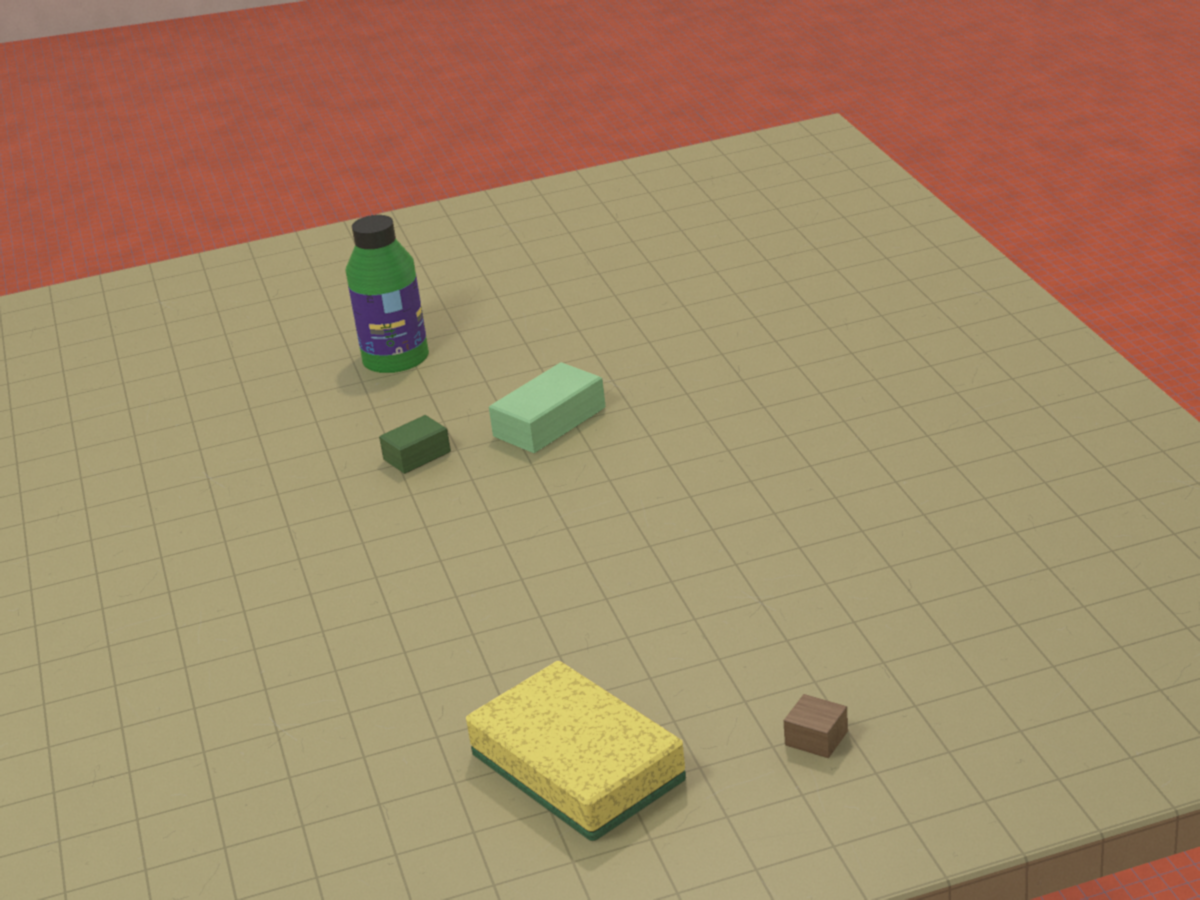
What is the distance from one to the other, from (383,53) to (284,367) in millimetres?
2615

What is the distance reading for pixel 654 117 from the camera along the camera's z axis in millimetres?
3564

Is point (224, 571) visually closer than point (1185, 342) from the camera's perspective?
Yes

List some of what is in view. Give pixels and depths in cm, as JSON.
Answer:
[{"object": "block", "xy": [415, 444], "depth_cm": 133.0}, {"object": "bottle", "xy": [385, 298], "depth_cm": 142.5}]

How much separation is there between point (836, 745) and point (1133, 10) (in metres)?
3.025

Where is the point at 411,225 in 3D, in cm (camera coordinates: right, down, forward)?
(-15.8, -18.8, 167.1)

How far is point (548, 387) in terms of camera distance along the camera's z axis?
53.63 inches

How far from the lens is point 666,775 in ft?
3.393

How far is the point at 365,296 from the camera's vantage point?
1426 millimetres

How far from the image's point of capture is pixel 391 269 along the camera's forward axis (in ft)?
4.655

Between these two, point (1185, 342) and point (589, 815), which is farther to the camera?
point (1185, 342)

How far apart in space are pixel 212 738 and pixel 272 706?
0.039 metres

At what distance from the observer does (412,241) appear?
1644mm

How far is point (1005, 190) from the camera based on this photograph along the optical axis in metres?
3.166

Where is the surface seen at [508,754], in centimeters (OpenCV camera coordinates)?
(-4.8, 16.0, 104.6)

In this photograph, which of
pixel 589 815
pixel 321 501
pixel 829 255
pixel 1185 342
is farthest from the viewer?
pixel 1185 342

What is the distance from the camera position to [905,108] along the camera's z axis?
137.22 inches

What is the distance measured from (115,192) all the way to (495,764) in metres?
2.653
